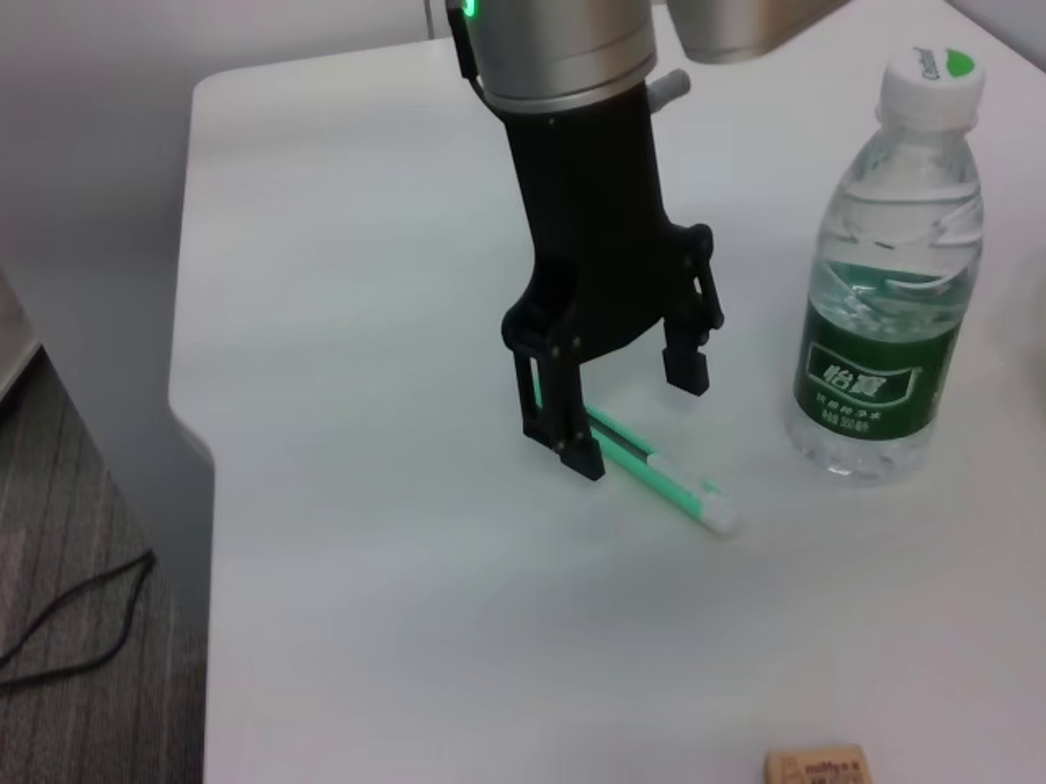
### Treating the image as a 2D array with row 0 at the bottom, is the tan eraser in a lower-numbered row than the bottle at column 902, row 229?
yes

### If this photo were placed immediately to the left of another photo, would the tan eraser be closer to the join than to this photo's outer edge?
yes

